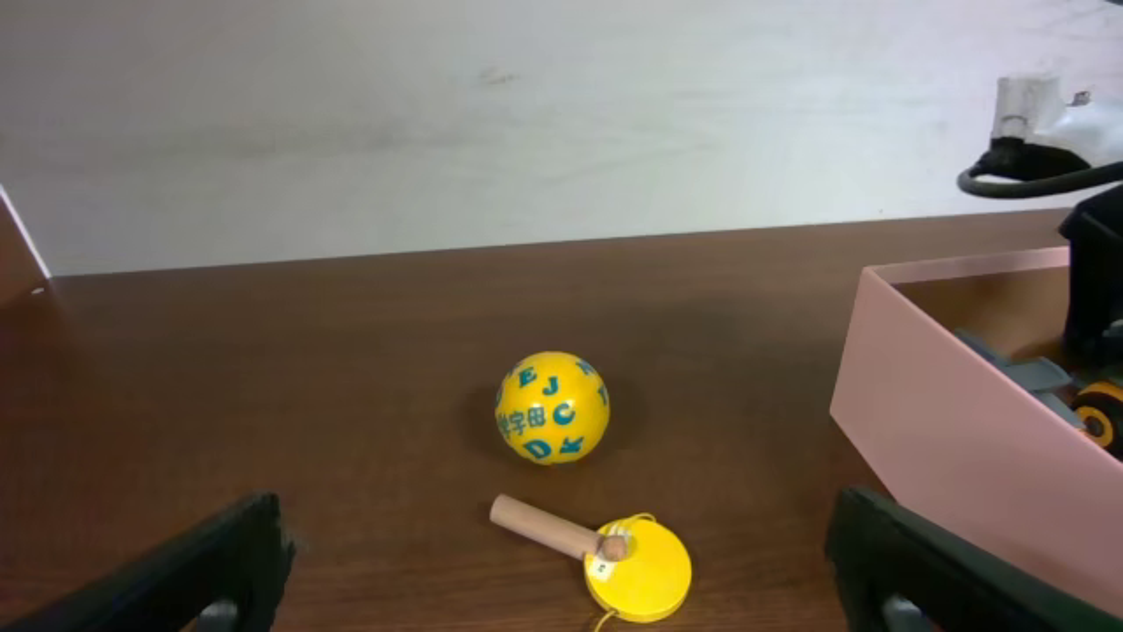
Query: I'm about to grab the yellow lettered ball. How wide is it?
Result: Around 6.2 cm.
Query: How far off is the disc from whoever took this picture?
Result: Around 25.6 cm.
